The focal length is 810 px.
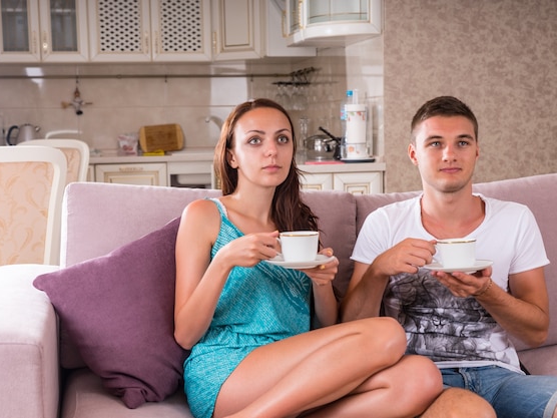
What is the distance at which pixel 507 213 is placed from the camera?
2017mm

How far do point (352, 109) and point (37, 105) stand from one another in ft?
8.64

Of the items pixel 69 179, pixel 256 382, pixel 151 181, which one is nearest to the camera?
pixel 256 382

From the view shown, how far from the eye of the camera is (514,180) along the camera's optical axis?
2338mm

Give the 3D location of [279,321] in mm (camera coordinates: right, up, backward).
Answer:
(1, -260, -1875)

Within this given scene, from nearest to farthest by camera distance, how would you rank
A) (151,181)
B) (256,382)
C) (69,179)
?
(256,382) → (69,179) → (151,181)

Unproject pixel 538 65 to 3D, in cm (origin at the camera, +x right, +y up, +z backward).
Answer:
(143, 79, -444)

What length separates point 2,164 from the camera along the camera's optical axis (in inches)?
125

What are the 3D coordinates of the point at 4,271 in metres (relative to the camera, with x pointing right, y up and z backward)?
(-0.74, -0.17, -2.19)

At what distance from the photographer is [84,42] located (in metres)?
5.55

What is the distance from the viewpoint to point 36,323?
1648mm

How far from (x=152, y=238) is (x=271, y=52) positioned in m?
3.71

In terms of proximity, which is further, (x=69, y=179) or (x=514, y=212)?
(x=69, y=179)

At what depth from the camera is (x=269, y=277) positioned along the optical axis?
191 cm

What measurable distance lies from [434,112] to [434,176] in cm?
17

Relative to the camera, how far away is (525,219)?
200cm

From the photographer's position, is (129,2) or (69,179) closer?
(69,179)

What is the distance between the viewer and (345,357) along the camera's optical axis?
1.65 meters

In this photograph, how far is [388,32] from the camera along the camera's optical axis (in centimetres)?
425

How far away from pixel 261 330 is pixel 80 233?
1.84ft

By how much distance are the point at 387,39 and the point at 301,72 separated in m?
1.58

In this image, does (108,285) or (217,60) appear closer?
(108,285)

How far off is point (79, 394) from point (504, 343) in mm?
1009
